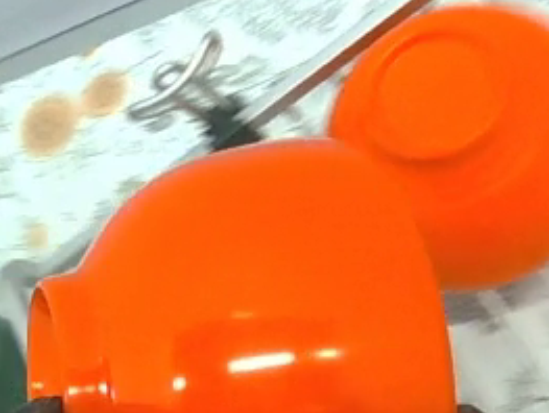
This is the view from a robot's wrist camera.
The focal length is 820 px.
Give me the depth of the surface at (524, 107). [cm]

27.4 cm

What distance is the surface at (476, 17) from the camera at? [cm]

29.1 cm

Which is nearest the camera out of the surface at (439, 336) and the surface at (335, 23)?

the surface at (439, 336)

Which one is more distant from the lens: the surface at (435, 326) or the surface at (11, 40)?

the surface at (11, 40)

Given 8.1 cm, is the surface at (339, 199) nearer the camera than that? Answer yes or no.

no

Could you tell me how far apart the surface at (439, 336) and the surface at (335, 23) really are? [cm]

31.3 cm

